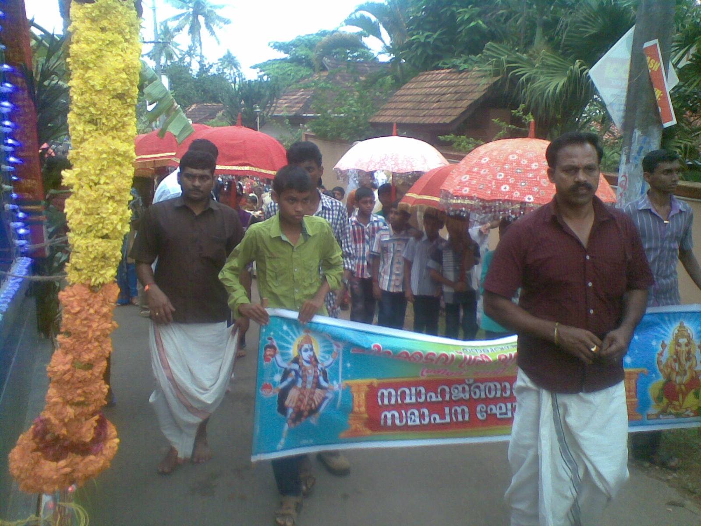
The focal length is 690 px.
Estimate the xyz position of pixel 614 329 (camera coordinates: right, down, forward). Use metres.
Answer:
(1.08, 0.27, 2.81)

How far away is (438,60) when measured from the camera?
1727 centimetres

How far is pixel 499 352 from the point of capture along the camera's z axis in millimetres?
4000

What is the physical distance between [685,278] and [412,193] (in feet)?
9.60

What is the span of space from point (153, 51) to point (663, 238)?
24.0m

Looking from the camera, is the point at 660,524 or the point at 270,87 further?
the point at 270,87

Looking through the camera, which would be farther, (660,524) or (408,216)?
(408,216)

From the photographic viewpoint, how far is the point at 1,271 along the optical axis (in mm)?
4000

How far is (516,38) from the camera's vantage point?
14602 millimetres

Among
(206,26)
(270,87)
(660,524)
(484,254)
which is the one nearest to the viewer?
(660,524)

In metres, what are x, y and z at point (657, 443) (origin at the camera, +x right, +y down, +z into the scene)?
(2.03, 1.19, 4.55)

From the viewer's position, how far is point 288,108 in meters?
25.2

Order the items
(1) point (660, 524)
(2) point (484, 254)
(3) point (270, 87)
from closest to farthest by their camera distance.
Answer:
1. (1) point (660, 524)
2. (2) point (484, 254)
3. (3) point (270, 87)

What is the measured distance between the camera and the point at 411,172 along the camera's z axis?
8180 mm

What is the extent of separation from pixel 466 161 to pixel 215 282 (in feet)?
7.85

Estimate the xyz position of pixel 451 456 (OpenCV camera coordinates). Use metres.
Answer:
(0.68, 1.30, 4.63)

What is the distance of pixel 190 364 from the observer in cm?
412

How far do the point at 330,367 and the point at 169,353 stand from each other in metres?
1.02

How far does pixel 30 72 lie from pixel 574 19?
7.34m

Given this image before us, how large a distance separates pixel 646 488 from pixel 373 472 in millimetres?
1686

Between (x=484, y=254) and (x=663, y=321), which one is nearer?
(x=663, y=321)

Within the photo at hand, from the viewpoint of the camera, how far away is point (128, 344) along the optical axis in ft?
24.0

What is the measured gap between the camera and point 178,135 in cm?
426
